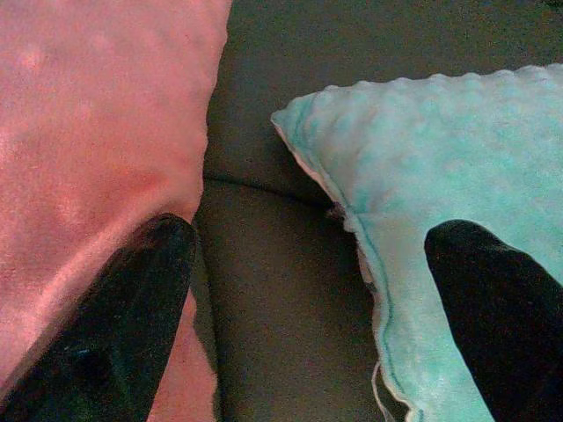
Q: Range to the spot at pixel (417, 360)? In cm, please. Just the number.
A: 16.9
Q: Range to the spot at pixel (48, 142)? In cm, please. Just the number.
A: 9.0
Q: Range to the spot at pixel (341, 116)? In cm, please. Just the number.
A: 21.6
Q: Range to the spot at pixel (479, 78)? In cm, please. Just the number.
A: 23.4
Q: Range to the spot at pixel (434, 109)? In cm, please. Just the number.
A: 21.2
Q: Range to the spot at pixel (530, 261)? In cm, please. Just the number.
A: 7.4
